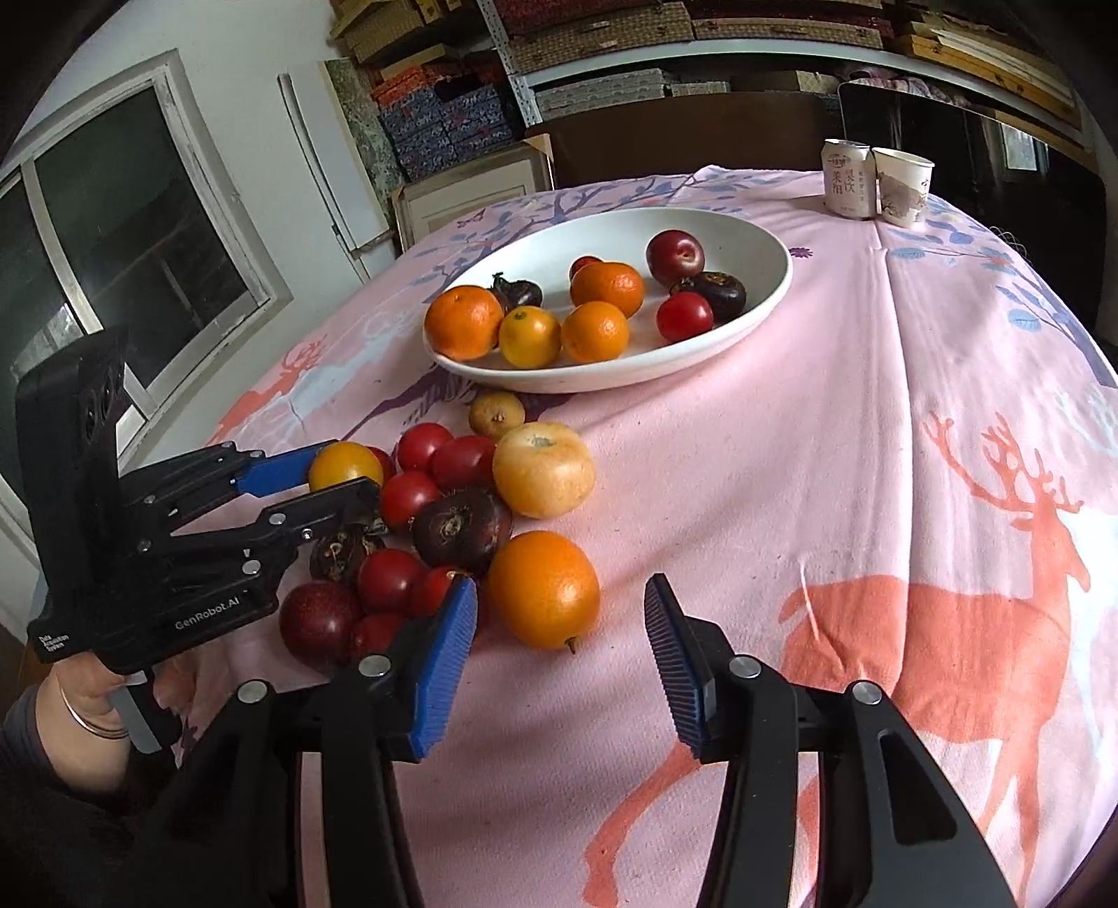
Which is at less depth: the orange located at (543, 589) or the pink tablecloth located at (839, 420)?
The orange, it seems.
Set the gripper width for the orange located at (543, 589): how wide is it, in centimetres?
About 3.9 centimetres.
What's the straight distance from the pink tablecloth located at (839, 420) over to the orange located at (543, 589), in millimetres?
Around 154 millimetres.
